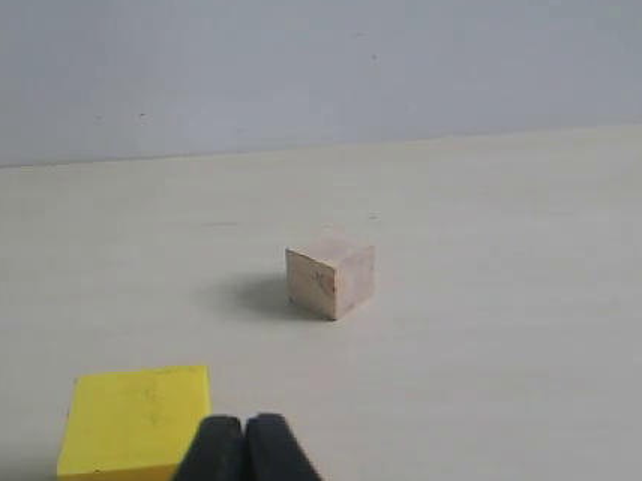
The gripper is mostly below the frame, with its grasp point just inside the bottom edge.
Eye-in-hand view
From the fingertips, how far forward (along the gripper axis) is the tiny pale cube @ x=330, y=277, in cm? Approximately 30.8 centimeters.
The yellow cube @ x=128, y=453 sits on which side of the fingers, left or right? Left for the yellow cube @ x=128, y=453.
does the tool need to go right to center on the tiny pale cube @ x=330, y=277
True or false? True
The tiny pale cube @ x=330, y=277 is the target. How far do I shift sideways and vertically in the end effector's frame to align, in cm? The gripper should go 6.0 centimeters right and 8.7 centimeters down.
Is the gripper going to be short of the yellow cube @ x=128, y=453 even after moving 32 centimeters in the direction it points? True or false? False
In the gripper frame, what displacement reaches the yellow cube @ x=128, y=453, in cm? The hand-frame displacement from the fingertips to the yellow cube @ x=128, y=453 is 4.2 centimeters left, 9.9 centimeters down and 15.0 centimeters forward.
